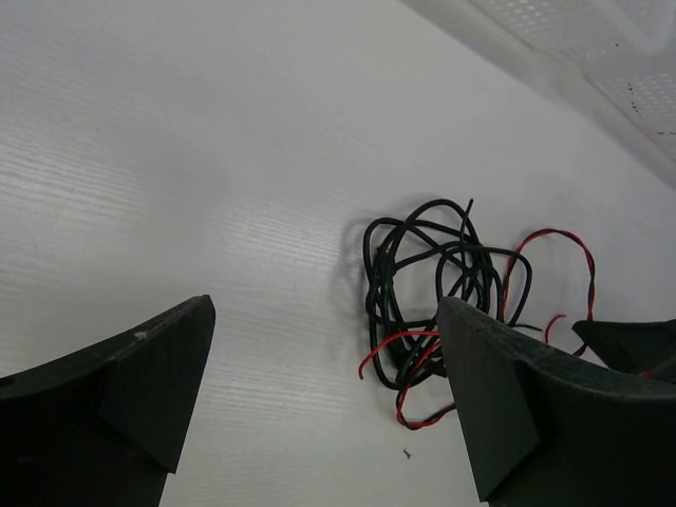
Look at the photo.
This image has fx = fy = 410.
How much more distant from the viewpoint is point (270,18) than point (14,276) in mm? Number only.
66

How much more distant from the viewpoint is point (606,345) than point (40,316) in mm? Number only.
162

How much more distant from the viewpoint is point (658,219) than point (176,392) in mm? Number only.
457

